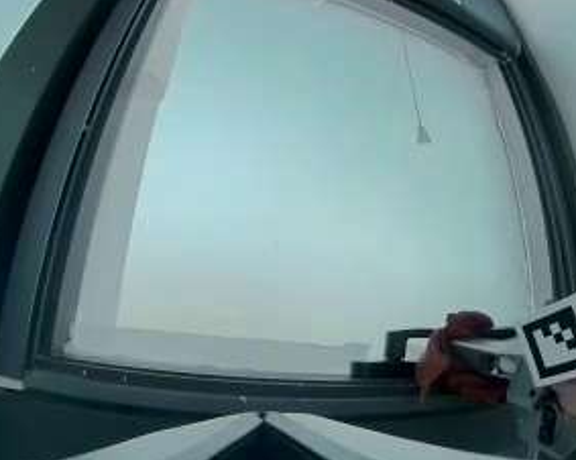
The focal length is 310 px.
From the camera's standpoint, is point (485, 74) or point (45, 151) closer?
point (45, 151)

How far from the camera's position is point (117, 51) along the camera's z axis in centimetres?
32.2

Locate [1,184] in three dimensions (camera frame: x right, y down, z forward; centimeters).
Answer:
(-24.2, -4.7, 20.0)

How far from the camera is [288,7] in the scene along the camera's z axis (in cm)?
55.6

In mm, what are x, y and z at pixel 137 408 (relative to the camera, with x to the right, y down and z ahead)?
(-127, 152, 216)

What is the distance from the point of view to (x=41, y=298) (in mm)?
220

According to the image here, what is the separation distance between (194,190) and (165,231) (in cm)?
6.4

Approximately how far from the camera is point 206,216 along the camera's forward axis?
36.8 cm

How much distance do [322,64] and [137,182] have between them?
381 millimetres

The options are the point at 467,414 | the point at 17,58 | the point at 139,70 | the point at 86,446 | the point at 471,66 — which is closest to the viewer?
the point at 86,446

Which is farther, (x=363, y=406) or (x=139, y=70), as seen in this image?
(x=139, y=70)

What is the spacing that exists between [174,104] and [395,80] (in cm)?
42.3

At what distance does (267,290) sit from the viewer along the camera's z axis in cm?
36.3

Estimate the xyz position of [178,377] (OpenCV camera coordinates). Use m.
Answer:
(-0.099, 0.135, 0.249)

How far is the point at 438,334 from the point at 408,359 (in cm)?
4.9

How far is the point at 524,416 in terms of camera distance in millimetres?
239

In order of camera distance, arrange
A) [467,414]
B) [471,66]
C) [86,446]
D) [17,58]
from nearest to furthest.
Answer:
1. [86,446]
2. [17,58]
3. [467,414]
4. [471,66]

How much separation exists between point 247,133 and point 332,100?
16.9 centimetres

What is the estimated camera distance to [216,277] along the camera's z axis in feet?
1.142

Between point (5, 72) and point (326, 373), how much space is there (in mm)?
498

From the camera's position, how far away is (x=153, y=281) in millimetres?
323

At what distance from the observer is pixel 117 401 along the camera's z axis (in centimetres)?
21.0

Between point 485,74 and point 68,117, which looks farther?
point 485,74
